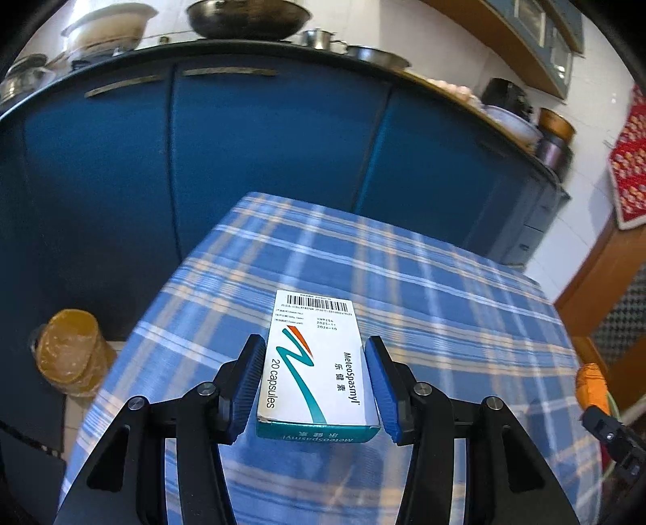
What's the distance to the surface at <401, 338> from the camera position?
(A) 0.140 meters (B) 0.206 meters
B
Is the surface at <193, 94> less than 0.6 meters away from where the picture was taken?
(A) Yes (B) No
A
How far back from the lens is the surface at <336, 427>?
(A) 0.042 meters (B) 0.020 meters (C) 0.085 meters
C
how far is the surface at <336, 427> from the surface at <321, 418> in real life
0.007 meters
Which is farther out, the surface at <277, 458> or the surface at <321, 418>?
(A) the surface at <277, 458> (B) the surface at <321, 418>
A
